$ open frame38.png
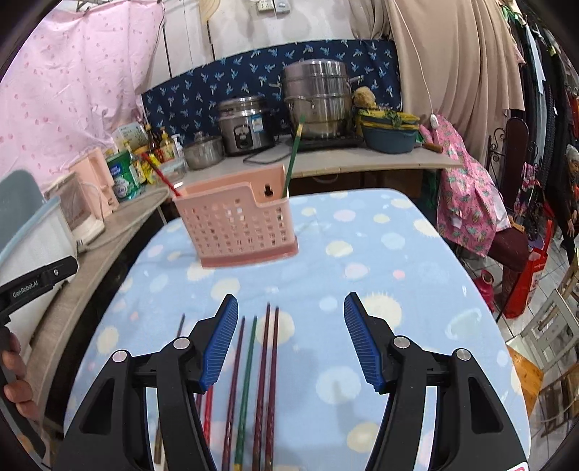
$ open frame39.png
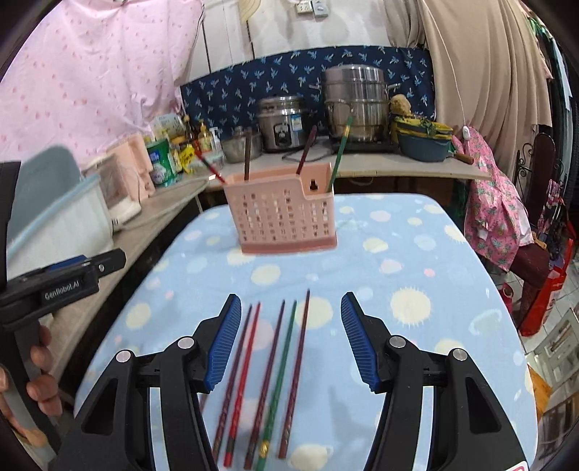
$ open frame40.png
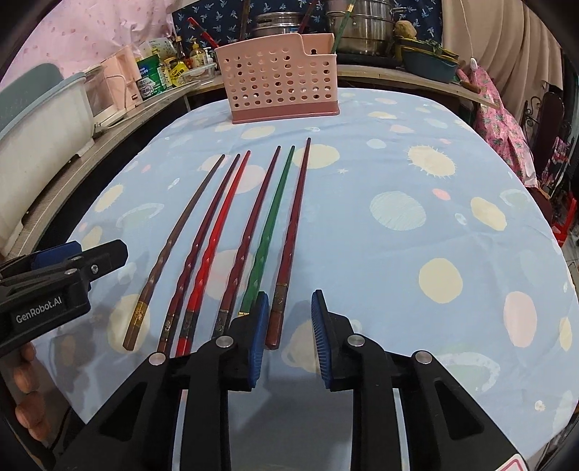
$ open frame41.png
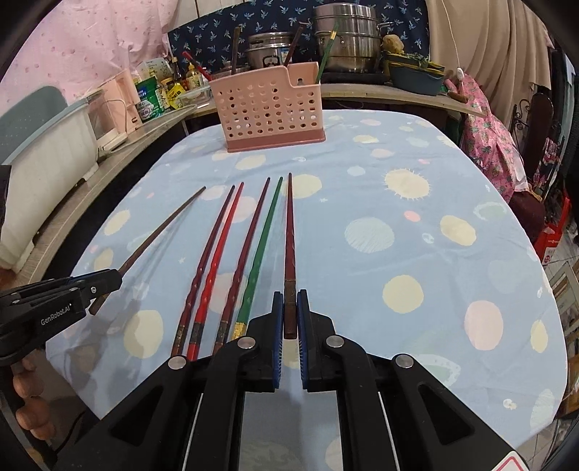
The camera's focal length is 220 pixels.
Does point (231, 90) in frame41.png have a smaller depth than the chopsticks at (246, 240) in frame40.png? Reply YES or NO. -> NO
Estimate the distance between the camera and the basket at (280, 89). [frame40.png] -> 28.7 centimetres
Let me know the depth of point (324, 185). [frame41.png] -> 26.8 centimetres
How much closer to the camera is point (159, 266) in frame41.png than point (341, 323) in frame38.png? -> 5.0 centimetres
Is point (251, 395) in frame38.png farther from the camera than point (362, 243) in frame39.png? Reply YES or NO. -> NO
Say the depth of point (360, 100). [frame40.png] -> 36.9 centimetres
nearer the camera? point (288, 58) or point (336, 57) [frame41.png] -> point (288, 58)
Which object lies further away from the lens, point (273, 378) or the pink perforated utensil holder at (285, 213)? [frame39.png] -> the pink perforated utensil holder at (285, 213)
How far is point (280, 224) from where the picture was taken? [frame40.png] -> 17.5 centimetres
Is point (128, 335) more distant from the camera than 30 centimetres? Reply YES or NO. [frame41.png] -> NO
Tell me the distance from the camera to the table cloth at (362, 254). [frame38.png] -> 36.2 centimetres
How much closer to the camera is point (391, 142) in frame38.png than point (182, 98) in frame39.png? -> 35.2 centimetres
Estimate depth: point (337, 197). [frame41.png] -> 25.1 centimetres
